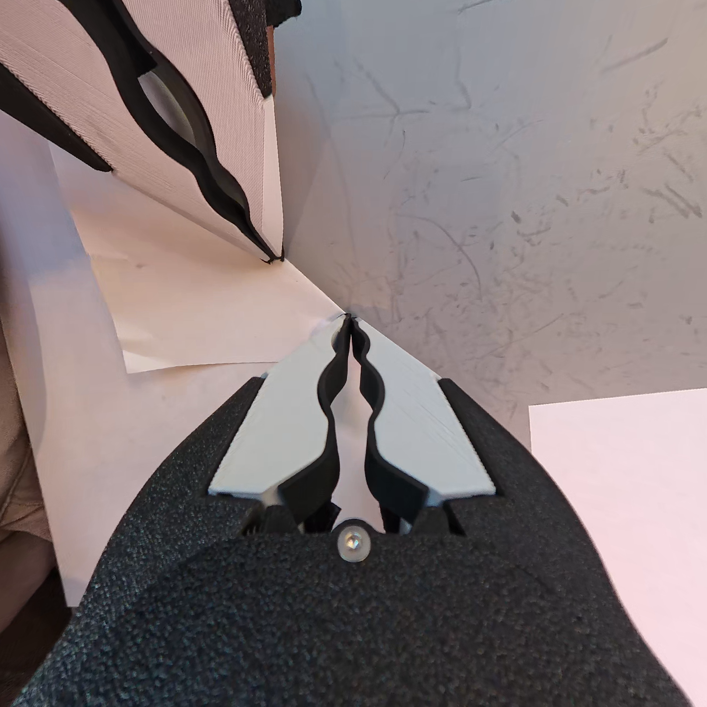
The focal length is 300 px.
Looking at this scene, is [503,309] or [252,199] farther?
[503,309]

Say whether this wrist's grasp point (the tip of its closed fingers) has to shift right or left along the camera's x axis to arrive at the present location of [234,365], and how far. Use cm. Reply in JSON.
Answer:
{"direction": "left", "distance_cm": 6.5}

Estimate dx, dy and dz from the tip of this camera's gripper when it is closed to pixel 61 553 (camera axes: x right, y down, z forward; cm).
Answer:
(-18.1, 13.8, 3.1)

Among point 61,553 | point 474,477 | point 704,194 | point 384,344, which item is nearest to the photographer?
point 474,477

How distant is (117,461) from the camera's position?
0.173 meters

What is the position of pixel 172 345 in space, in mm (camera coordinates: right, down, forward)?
(-99, -4, 162)

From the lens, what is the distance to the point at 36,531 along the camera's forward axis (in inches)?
7.63

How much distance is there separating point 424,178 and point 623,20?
0.102 m

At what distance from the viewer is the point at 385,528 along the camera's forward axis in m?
0.166

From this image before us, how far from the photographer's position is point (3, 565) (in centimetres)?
19.9

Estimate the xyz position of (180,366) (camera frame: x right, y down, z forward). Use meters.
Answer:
(-0.095, 0.007, 0.163)

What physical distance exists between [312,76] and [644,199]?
164mm

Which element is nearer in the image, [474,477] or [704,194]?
[474,477]

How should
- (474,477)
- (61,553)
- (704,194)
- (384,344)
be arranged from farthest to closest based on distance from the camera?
1. (61,553)
2. (704,194)
3. (384,344)
4. (474,477)

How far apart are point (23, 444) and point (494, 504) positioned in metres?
0.260

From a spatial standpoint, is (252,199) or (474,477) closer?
(474,477)

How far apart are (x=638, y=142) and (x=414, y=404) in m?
0.163

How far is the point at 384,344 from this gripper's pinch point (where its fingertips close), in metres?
0.042

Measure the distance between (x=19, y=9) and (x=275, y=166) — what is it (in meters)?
0.066

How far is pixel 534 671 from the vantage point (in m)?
0.039

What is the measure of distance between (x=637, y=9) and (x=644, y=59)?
0.065ft

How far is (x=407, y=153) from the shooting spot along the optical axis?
0.464ft

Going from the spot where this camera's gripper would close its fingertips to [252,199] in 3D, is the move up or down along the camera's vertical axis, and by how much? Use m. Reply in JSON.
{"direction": "up", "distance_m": 0.046}

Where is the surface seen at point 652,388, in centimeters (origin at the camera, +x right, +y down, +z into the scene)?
(14.7, 1.7, 14.6)

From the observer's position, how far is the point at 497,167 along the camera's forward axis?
13.9 cm

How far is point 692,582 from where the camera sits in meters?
0.157

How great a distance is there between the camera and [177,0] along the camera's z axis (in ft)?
0.244
